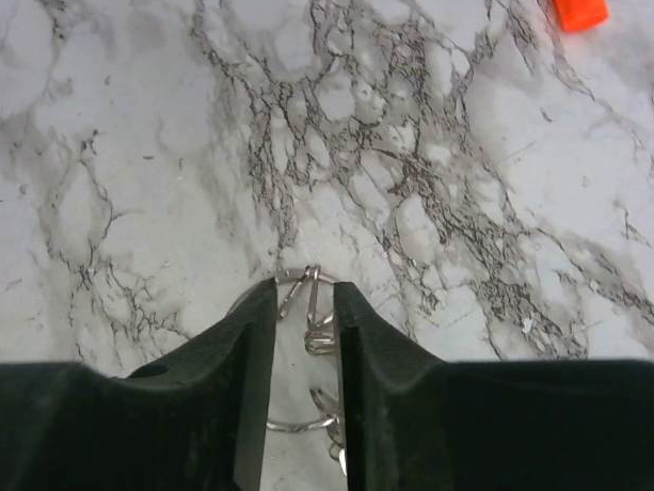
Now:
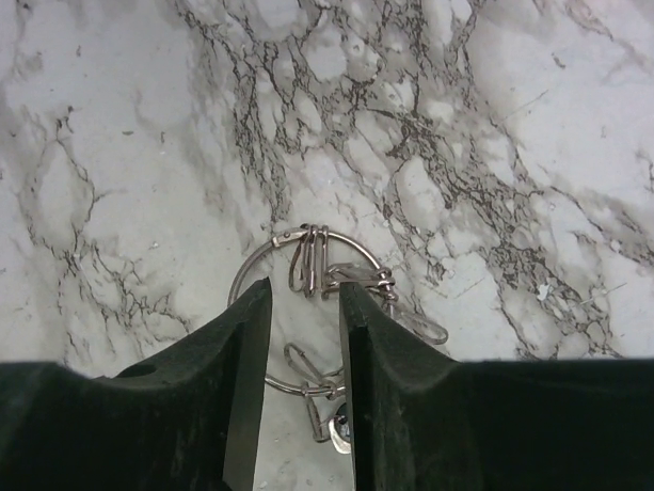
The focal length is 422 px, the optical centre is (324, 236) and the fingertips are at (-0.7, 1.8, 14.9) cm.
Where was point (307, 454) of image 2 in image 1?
[300, 471]
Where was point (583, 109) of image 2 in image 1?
[566, 159]
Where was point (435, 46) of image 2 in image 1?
[436, 95]
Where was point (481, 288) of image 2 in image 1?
[471, 319]
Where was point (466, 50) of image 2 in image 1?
[464, 101]
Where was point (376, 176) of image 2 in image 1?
[377, 210]
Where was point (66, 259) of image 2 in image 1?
[81, 273]
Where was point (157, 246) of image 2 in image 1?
[169, 265]
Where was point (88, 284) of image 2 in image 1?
[99, 298]
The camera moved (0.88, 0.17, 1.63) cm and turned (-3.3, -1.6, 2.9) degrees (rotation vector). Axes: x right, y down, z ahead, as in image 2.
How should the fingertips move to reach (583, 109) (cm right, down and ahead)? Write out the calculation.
In image 1: (566, 159)
Lens distortion: small, but the parallax is too slight for a reliable depth
Estimated depth ≈ 22.9 cm
Right of the camera ≈ 14.3 cm
Down from the camera ≈ -7.0 cm
Offset = (right, down, depth) - fingertips = (14.3, -7.0, 22.9) - (-0.7, 1.8, 14.9) = (15.0, -8.8, 8.0) cm
If I closed now, would that point be between the fingertips? no
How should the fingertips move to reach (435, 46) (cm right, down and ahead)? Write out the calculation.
In image 1: (436, 95)
Lens distortion: small, but the parallax is too slight for a reliable depth
Estimated depth ≈ 23.2 cm
Right of the camera ≈ 6.2 cm
Down from the camera ≈ -10.6 cm
Offset = (right, down, depth) - fingertips = (6.2, -10.6, 23.2) - (-0.7, 1.8, 14.9) = (6.9, -12.4, 8.3) cm
If I closed now, would that point be between the fingertips? no
